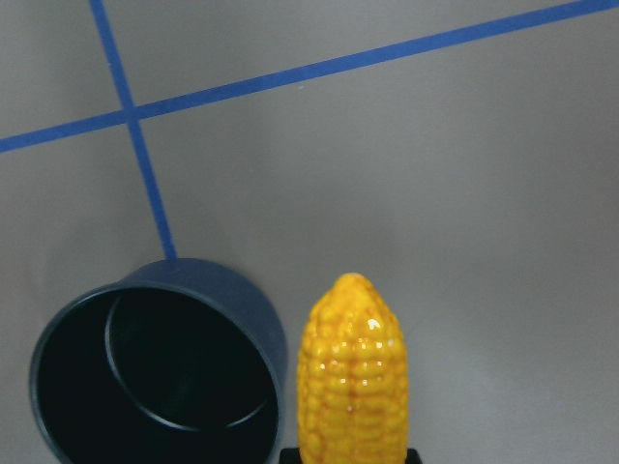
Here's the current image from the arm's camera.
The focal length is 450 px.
What is the distance between the camera and the spot at pixel (566, 205)? Measure in mm.
Answer: Around 318 mm.
Tell me if the spot at pixel (217, 145) is beyond 670 mm from the camera. (yes/no)
Answer: No
So how far away from us is the spot at pixel (425, 108) in this picture? Measure in mm.
Answer: Close to 312 mm.
Tell me whether the spot at pixel (104, 304) is closer to the camera than the spot at pixel (339, 293). (yes/no)
Answer: No
depth from camera for the spot at pixel (252, 419)
Measure in mm.
Answer: The depth is 342 mm.
